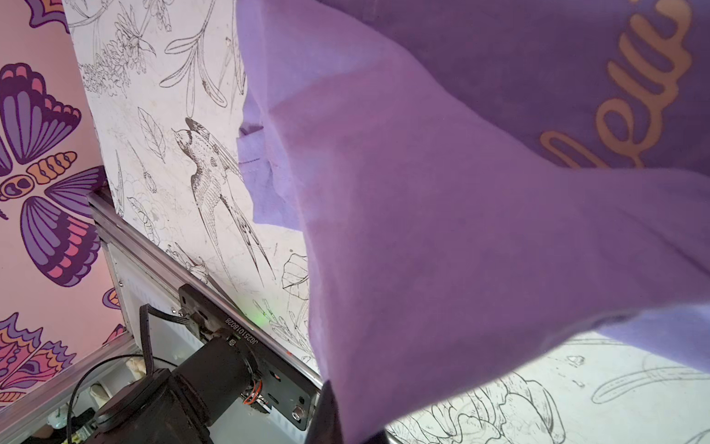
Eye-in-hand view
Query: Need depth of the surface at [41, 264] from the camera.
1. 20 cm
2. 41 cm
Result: 2.
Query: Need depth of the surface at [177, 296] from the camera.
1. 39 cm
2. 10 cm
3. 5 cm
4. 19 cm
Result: 1.
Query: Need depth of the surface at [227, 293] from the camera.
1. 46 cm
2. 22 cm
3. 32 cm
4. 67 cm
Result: 3.
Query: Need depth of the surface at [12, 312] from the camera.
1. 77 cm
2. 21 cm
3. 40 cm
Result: 3.
